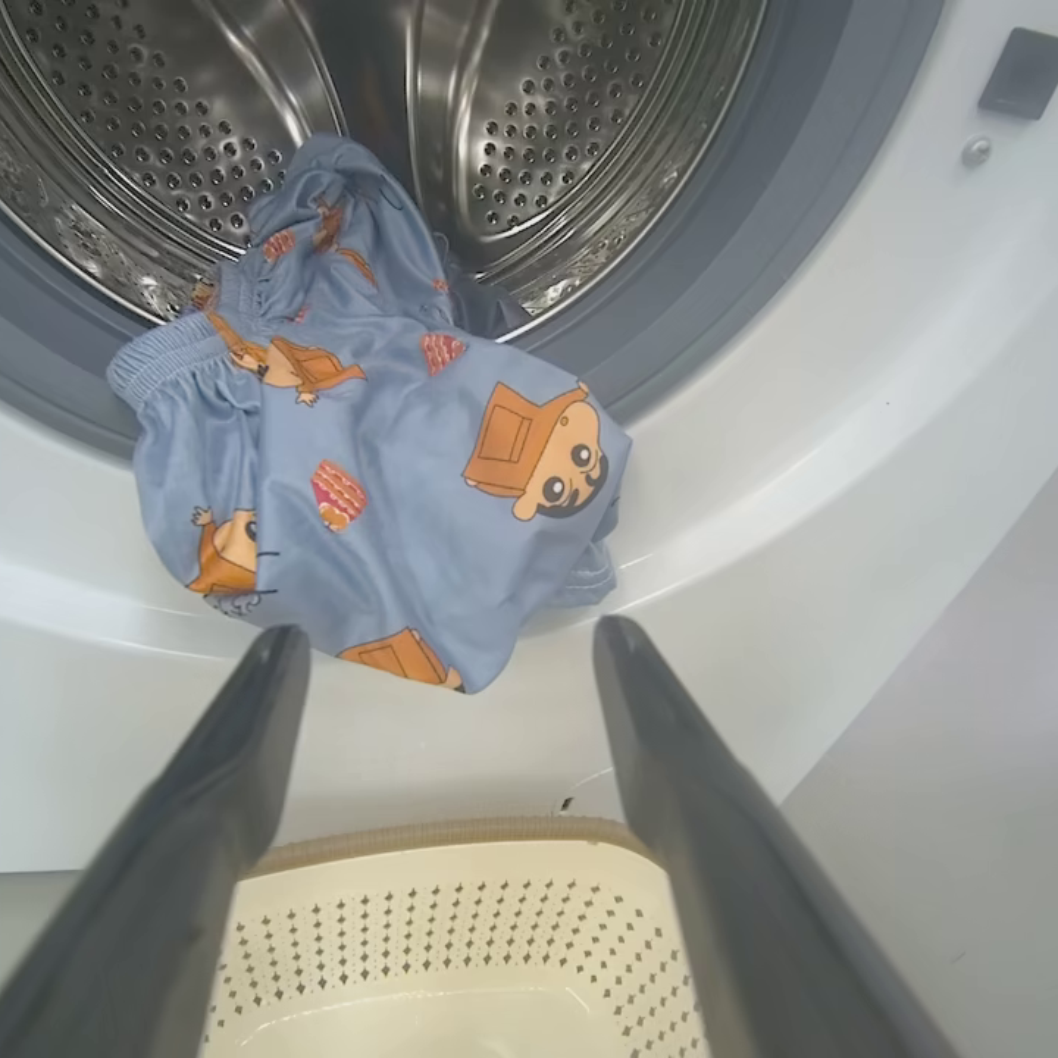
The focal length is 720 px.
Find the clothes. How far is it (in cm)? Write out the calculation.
Position in the image: (451, 635)
Edges: (205, 597), (489, 338)
Size in the image = sqrt((489 - 205)^2 + (597 - 338)^2) = 384 px
True size ≈ 12.5 cm
Depth = focal length * true size / size in the image = 720 * 12.5 / 384 = 23.4 cm
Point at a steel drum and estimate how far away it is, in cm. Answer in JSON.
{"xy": [559, 119], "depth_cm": 49.6}
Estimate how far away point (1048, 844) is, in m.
0.496
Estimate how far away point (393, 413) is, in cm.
23.9
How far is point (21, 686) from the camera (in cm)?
27.7
